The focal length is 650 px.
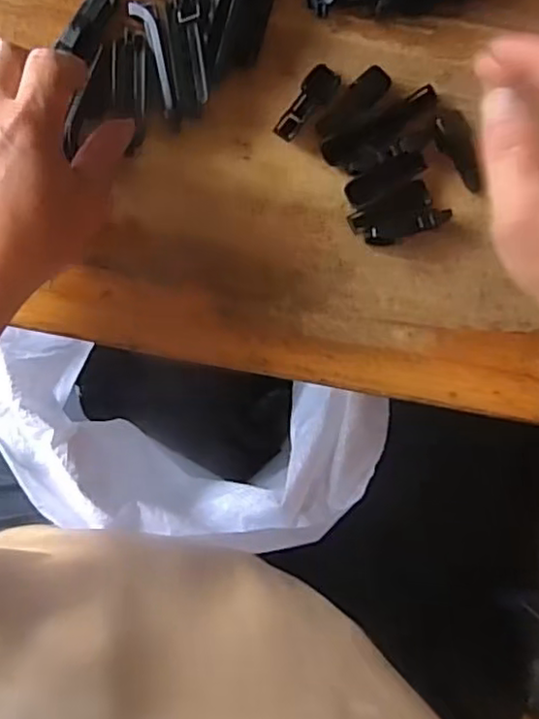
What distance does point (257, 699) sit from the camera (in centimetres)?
30.1

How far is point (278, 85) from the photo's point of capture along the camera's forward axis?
38.2 centimetres

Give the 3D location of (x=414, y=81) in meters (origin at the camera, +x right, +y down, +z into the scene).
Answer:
(0.087, -0.172, 0.401)

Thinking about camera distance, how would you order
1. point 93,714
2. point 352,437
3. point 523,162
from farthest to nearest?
point 352,437
point 523,162
point 93,714

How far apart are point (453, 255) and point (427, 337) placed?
0.052 metres

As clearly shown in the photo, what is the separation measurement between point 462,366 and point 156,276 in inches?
7.46

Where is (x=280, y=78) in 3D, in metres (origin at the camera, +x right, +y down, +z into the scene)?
(0.006, -0.171, 0.382)

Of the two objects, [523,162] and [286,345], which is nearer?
[523,162]

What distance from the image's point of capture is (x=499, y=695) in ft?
1.899

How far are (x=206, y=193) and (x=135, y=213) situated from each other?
4.4 centimetres

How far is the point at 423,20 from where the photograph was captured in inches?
15.85

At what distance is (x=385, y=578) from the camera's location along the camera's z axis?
0.599 m

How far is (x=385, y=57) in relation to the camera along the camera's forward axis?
1.300 feet

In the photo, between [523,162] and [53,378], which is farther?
[53,378]

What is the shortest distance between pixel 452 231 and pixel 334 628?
0.772ft

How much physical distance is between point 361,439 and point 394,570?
169mm

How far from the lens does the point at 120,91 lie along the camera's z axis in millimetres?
346

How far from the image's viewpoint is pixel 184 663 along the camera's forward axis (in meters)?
0.314

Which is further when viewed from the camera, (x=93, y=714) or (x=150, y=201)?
(x=150, y=201)

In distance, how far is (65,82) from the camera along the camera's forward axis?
0.288 m

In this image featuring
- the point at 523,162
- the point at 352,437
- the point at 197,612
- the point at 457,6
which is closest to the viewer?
the point at 523,162

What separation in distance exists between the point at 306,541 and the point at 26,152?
337mm

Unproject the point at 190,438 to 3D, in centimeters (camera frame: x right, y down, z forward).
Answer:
(-9.3, 8.5, 73.9)
